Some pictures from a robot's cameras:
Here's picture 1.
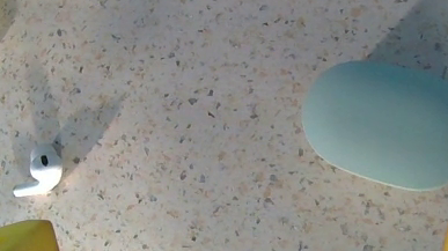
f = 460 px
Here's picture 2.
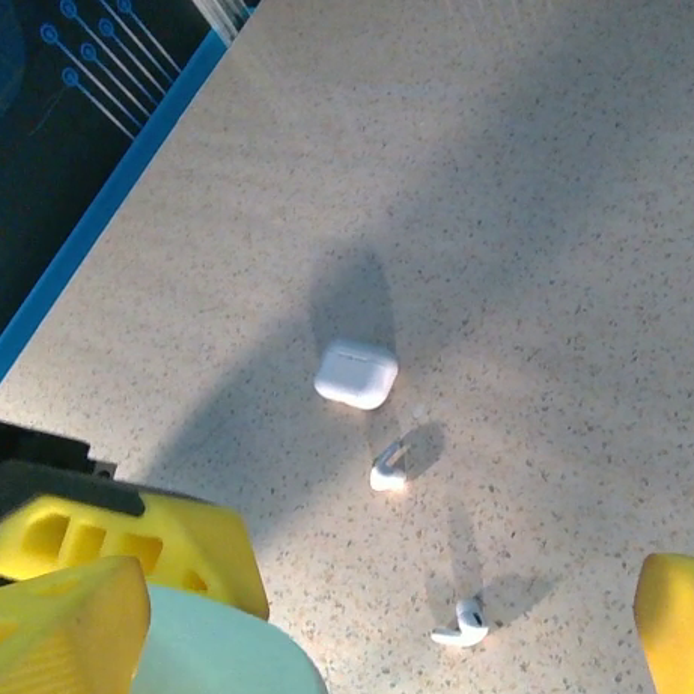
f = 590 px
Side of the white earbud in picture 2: right.
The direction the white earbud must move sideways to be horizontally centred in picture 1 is right.
